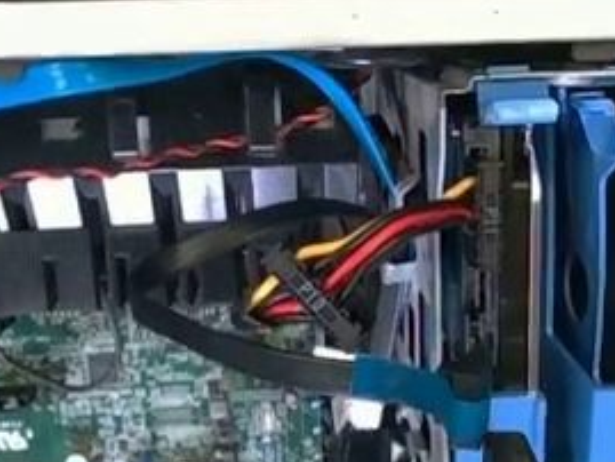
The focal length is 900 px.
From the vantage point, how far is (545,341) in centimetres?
24.8

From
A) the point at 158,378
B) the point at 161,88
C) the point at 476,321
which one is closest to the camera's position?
the point at 476,321

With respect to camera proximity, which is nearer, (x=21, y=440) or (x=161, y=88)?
(x=161, y=88)

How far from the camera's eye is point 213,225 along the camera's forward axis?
264mm

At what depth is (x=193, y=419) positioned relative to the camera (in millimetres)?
361

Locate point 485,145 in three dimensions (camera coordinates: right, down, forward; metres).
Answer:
(0.041, -0.020, 0.203)

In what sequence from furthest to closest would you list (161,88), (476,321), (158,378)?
(158,378)
(161,88)
(476,321)

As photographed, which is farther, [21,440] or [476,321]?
[21,440]

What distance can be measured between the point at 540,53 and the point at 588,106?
0.025 metres

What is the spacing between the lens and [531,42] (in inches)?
7.05

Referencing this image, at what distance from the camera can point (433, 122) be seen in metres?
0.210

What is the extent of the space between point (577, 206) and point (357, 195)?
62mm

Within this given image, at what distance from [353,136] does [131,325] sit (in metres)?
0.142

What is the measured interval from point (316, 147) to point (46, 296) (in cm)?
9.0

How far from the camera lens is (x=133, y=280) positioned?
0.827 feet

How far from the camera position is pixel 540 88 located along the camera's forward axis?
0.638 feet

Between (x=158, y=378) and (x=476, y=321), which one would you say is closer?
(x=476, y=321)

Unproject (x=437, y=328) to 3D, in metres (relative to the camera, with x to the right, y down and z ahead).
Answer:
(0.033, 0.025, 0.227)

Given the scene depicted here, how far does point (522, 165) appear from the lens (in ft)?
0.668

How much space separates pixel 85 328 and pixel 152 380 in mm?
33

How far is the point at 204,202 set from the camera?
0.852ft

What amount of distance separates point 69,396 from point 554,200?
0.209 meters

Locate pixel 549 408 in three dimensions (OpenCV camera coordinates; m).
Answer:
(0.066, 0.048, 0.243)
